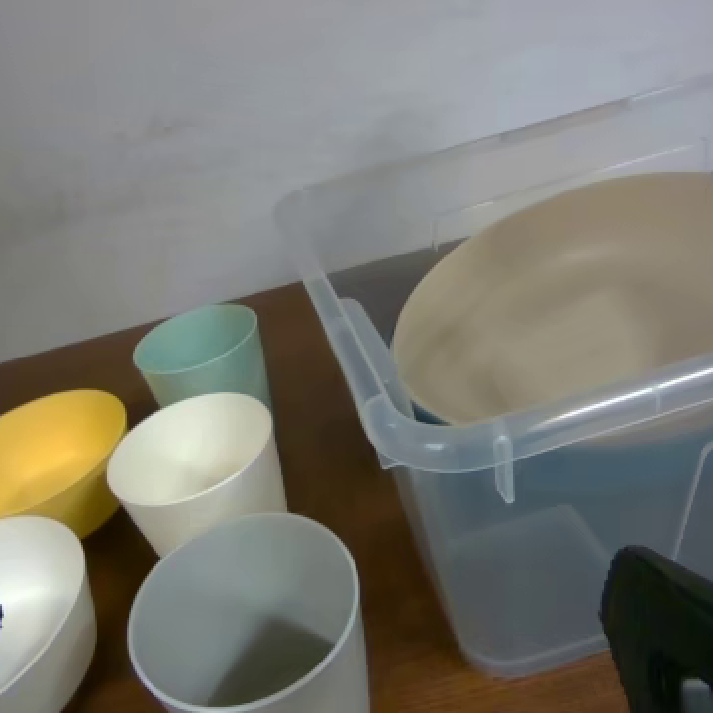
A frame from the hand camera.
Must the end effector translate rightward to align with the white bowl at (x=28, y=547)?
no
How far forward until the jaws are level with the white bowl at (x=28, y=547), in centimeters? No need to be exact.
18 cm
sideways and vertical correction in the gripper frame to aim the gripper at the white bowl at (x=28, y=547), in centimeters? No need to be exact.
14 cm left and 16 cm down
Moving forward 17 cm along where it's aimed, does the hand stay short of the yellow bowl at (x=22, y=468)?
yes
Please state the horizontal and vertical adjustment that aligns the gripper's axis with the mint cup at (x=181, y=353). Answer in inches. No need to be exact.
3 in left and 4 in down
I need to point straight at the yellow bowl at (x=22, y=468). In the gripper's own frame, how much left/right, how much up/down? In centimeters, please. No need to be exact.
19 cm left and 18 cm down
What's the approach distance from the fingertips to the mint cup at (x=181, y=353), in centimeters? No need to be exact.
29 cm
